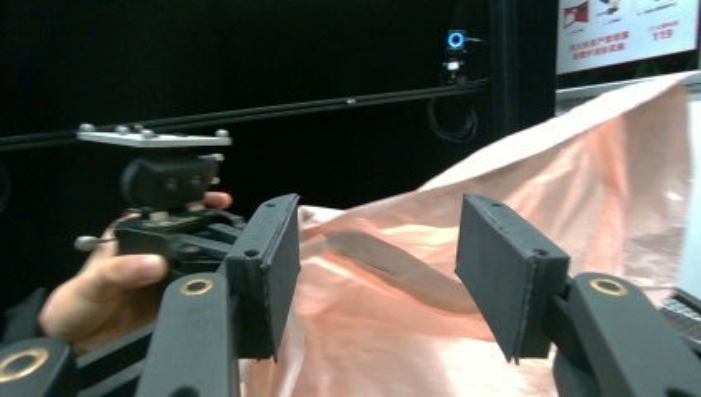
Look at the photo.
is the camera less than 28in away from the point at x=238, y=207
no
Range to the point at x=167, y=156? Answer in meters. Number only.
0.242
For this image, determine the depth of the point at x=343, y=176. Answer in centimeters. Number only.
151.0
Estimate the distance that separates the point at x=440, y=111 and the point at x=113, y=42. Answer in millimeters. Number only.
1258
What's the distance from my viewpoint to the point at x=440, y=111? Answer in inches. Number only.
63.7
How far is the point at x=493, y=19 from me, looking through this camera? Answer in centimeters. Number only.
148.8
